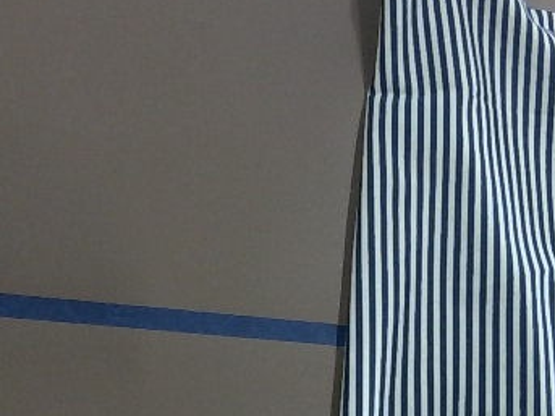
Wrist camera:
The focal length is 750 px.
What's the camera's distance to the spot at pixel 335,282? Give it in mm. 345 mm
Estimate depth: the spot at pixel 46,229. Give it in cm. 33.2 cm
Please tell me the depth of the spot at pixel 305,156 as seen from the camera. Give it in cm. 36.3 cm
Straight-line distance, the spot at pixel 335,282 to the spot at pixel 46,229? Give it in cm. 12.9 cm
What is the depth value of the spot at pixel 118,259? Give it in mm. 332 mm
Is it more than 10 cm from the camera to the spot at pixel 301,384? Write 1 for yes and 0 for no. 1
